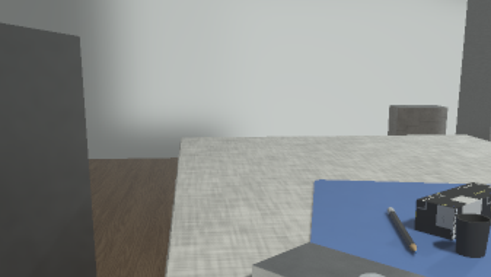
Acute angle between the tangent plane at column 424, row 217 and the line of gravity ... 0 degrees
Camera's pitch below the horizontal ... 9 degrees
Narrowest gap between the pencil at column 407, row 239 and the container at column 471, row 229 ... 3.6 centimeters
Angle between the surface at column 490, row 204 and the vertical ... 1 degree
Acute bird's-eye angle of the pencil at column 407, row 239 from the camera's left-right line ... 85 degrees
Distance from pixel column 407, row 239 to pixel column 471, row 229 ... 6.1 centimeters
